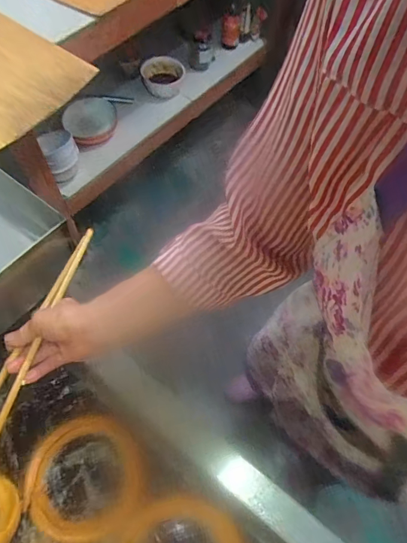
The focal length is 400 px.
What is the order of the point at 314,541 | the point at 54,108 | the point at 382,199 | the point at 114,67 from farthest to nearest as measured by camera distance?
the point at 114,67
the point at 54,108
the point at 314,541
the point at 382,199

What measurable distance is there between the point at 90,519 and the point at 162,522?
0.090 meters

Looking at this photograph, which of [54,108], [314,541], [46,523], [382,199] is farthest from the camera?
[54,108]

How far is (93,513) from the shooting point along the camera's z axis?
0.507 meters

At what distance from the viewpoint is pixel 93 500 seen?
517 mm

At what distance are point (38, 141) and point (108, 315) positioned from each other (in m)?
0.907

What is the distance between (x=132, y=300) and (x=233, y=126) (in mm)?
1517

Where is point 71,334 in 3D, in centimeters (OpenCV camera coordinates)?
(-13.9, 6.8, 43.3)

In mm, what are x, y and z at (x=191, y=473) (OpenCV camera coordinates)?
(-16, 275, 536)

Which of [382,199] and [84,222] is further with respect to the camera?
[84,222]

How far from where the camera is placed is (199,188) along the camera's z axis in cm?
183.8

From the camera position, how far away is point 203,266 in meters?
0.407

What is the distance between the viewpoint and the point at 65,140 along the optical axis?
1252 mm

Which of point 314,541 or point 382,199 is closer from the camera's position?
point 382,199

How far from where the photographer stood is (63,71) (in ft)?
3.105

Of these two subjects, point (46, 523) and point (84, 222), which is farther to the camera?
point (84, 222)

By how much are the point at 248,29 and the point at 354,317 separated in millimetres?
1586

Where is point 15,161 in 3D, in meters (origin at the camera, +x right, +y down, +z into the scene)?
(-0.497, -0.290, 1.121)

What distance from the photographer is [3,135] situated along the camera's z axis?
2.619 feet

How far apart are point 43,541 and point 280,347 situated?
40.2 centimetres

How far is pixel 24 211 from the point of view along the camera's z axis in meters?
0.643

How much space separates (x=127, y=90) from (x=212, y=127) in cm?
38.2

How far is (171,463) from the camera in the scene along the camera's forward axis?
1.808 ft
